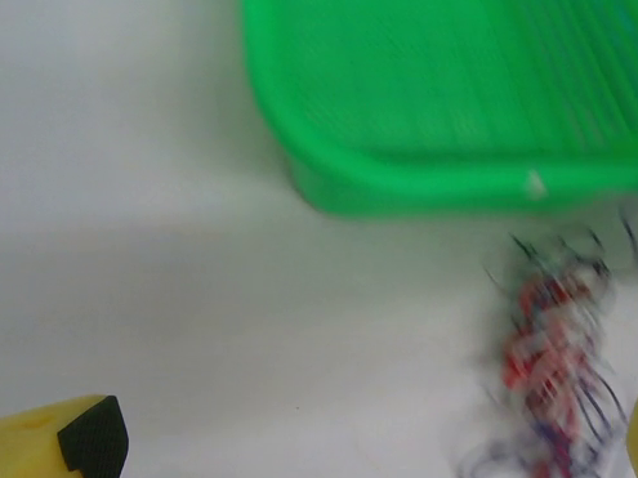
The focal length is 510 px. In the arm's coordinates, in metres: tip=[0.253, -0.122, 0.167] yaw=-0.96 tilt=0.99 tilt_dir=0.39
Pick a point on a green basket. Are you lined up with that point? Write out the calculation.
Green basket: pixel (441, 65)
Going straight down, the gripper lands at: (267, 471)
Gap right in the picture ≈ 0.100 m
Gap up in the picture ≈ 0.268 m
Picture right, in the arm's axes = (cos(yaw), sin(yaw)) = (cos(-0.96), sin(-0.96)) = (0.574, -0.819)
Picture up, in the arm's axes = (-sin(yaw), cos(yaw)) = (0.819, 0.574)
Move = gap right × picture right + gap up × picture up = 0.100 × (0.574, -0.819) + 0.268 × (0.819, 0.574) = (0.277, 0.072) m
Goal = tip + move = (0.253, -0.122) + (0.277, 0.072) = (0.530, -0.050) m
Length of the move = √(0.277² + 0.072²) = 0.286 m
Lined up (within 0.02 m)? 0.286 ≥ 0.02, so no
